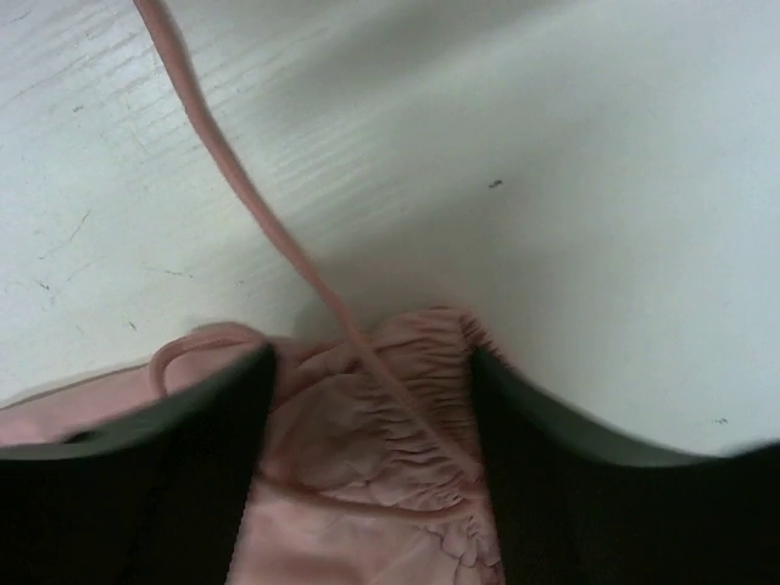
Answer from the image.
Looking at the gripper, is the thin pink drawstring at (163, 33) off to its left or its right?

Hmm, left.

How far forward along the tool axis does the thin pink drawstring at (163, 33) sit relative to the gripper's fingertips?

Roughly 1.7 inches.

